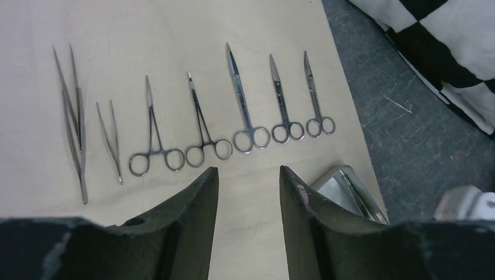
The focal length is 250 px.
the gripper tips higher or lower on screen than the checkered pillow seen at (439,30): lower
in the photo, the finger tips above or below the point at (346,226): above
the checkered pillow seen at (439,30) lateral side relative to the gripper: right
